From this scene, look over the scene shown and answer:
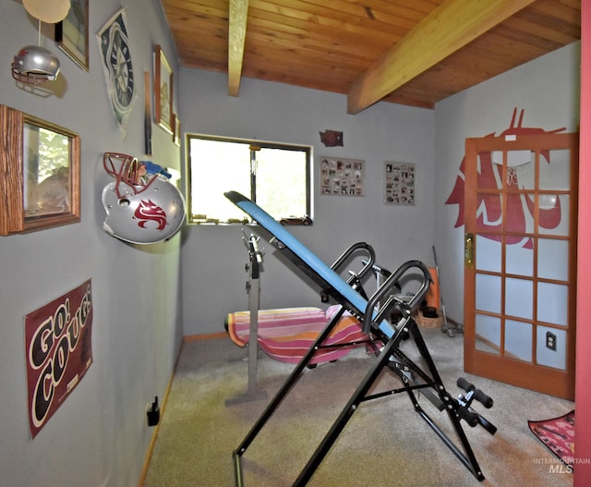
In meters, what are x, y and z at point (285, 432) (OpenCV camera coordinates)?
(-0.06, 1.15, 1.82)

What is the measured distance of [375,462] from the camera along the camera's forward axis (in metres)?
1.58

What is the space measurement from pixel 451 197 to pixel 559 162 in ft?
4.44

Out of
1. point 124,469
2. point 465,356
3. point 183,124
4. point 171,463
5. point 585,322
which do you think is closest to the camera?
point 585,322

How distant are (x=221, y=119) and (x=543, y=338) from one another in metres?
3.42

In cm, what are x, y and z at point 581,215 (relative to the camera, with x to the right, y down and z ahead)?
(94, -9, 98)

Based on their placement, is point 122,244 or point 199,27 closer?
point 122,244

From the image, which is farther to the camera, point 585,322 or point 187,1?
point 187,1

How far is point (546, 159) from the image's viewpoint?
90.0 inches

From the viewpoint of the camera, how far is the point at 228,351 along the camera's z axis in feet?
9.42

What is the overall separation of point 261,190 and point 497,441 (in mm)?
2786

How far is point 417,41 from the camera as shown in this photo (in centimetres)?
227

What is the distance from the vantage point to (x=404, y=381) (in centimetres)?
175

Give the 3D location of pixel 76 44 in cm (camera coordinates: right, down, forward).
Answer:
(-63, -57, 85)

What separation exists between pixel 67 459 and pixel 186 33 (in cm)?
282

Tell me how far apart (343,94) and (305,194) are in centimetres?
123

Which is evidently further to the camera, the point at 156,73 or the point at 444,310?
the point at 444,310

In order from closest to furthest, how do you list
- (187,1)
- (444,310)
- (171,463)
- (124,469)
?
1. (124,469)
2. (171,463)
3. (187,1)
4. (444,310)

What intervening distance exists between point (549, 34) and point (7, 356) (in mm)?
3543

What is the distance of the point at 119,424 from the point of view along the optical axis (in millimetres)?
1173

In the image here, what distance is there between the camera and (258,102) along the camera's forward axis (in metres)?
3.15

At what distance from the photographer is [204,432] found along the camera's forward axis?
1788mm

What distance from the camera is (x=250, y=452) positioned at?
1647mm
